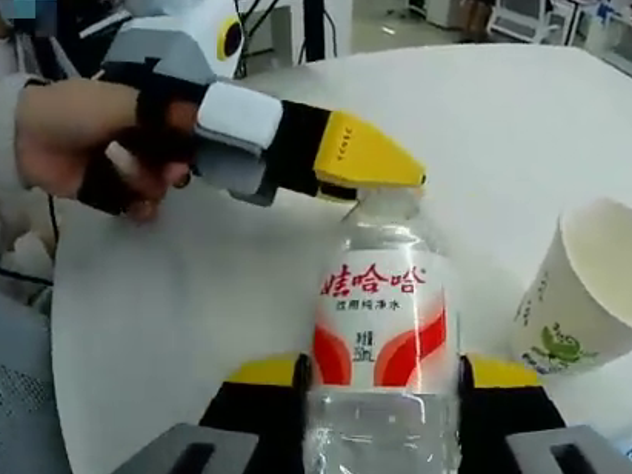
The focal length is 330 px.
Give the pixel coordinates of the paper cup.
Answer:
[594, 287]

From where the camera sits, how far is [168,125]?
11.5 cm

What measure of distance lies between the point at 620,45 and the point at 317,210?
8.679ft

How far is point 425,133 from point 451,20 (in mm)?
3804

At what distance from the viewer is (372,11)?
3626mm

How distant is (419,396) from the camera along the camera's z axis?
0.082 m

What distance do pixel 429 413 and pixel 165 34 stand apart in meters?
0.179

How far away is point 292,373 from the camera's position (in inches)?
3.82

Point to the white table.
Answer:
(518,131)

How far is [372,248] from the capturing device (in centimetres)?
10.7

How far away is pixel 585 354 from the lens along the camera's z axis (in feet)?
0.284

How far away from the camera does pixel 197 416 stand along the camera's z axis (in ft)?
0.450

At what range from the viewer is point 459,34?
290.8 cm

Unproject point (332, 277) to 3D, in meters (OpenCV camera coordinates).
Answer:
(0.006, 0.014, 0.110)

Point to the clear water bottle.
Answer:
[377, 362]

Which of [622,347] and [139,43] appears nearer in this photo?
[622,347]

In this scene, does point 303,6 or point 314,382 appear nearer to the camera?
point 314,382

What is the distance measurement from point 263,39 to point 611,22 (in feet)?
9.192

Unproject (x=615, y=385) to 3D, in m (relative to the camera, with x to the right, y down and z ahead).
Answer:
(0.164, 0.093, 0.110)

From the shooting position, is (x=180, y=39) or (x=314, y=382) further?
(x=180, y=39)
